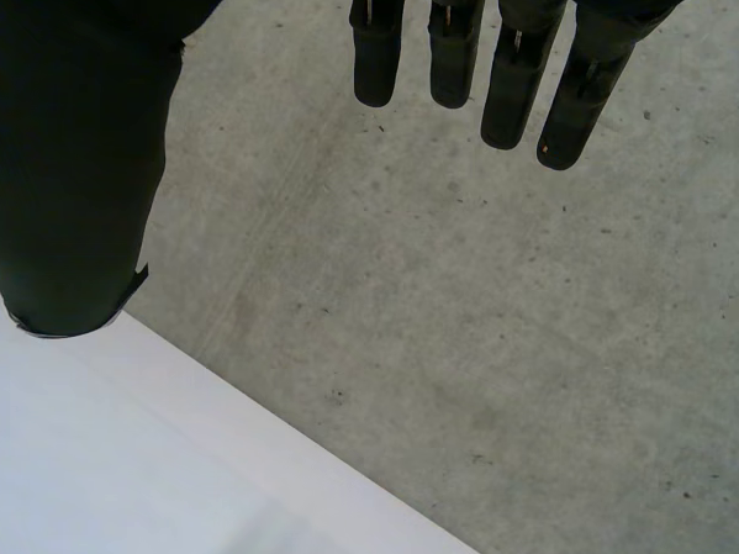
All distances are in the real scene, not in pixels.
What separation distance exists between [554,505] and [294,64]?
0.69 metres

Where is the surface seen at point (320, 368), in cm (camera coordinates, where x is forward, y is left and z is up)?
(68.7, 7.0, -12.8)

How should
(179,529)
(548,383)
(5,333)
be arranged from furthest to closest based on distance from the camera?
1. (548,383)
2. (5,333)
3. (179,529)

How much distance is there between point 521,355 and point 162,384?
45.8 centimetres

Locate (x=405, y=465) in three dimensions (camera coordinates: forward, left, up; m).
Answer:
(0.667, -0.048, -0.257)

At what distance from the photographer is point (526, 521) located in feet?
2.10

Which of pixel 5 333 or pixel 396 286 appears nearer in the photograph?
pixel 5 333

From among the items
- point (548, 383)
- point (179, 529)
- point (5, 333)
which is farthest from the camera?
point (548, 383)

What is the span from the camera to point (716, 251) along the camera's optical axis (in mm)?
593

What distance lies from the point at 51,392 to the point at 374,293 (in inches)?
15.31

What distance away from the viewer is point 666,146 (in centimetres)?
60.1

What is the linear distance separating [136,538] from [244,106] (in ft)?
1.84

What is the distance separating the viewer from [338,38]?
0.68 metres

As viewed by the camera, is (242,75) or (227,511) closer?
(227,511)

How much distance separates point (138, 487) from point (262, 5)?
64.5 cm

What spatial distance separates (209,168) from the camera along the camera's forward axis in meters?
0.71

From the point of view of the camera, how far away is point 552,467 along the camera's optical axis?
0.63m

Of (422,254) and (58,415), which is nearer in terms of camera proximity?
(58,415)

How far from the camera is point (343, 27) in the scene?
2.214 ft

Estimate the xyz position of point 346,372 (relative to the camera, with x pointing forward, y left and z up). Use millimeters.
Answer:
(680, 33, -132)

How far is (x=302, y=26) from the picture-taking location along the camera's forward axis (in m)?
0.69

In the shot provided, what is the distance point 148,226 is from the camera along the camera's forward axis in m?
0.73

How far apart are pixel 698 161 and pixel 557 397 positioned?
1.118 feet
